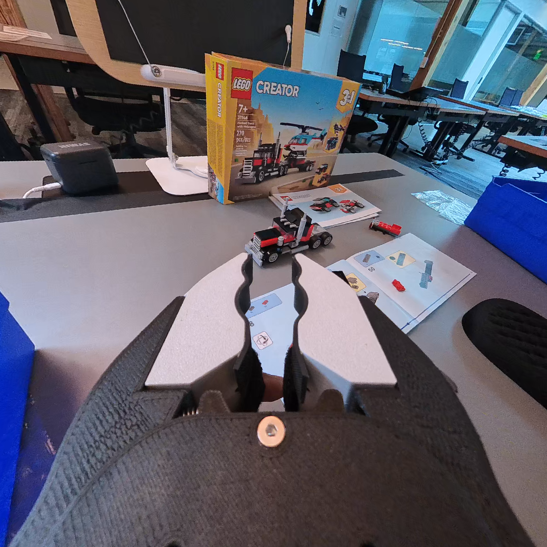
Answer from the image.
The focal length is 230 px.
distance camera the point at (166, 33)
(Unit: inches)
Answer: 12 inches.
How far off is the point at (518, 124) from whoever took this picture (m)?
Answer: 4.42 meters.
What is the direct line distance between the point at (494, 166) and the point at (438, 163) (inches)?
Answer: 67 inches.
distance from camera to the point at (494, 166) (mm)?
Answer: 4130 millimeters.
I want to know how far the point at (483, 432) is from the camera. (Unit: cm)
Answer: 20 centimeters.
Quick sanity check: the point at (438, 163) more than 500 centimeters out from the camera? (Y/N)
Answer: N.
